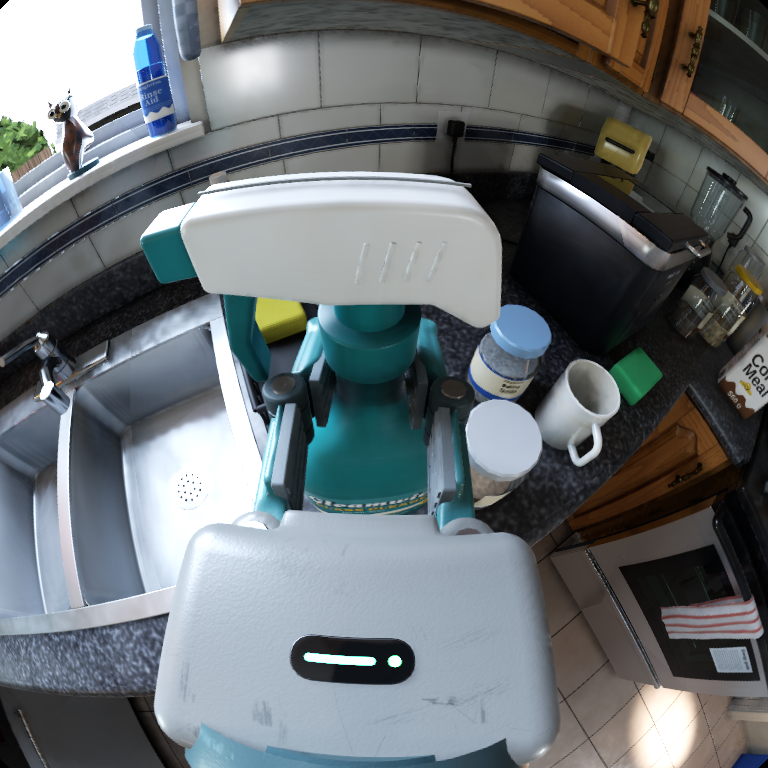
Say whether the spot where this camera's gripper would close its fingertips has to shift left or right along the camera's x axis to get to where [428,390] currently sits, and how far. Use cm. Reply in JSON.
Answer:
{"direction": "right", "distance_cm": 2.2}

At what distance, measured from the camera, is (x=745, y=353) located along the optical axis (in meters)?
0.360

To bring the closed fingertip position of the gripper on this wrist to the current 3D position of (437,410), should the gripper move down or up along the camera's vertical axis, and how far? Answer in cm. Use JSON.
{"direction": "down", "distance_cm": 1.9}

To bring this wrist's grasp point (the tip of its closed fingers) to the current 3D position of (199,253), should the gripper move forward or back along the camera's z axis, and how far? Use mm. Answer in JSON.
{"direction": "back", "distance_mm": 75}

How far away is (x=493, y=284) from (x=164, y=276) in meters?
0.087

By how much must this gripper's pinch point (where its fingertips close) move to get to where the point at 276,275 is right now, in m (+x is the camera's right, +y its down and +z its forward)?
(-0.020, -0.015, -0.065)

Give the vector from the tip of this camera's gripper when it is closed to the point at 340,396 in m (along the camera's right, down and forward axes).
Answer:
(-0.012, 0.016, -0.004)

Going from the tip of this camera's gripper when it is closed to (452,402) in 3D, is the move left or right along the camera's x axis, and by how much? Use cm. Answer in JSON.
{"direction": "right", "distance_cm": 2.7}

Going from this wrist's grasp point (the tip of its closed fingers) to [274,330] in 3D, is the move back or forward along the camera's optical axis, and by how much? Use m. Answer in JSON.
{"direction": "forward", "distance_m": 0.285}

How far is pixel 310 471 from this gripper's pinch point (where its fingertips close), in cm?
7.9

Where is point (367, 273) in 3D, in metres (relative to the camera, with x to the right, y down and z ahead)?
(-0.004, -0.026, 0.074)

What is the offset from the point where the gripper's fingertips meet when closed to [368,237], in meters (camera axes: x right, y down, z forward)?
(0.002, -0.021, -0.070)

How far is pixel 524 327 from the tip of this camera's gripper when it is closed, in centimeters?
25.0

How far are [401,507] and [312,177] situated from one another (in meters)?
0.216

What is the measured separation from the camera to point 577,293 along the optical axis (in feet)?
1.422

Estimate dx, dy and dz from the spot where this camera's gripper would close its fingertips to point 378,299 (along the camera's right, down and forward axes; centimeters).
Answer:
(0.4, -1.1, -5.4)

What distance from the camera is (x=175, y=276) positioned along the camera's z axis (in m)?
0.068

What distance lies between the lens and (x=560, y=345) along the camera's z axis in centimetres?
47.3

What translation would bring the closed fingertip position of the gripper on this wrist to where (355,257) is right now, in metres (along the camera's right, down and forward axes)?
(-0.001, -0.018, -0.066)

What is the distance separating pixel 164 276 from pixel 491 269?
0.279 ft
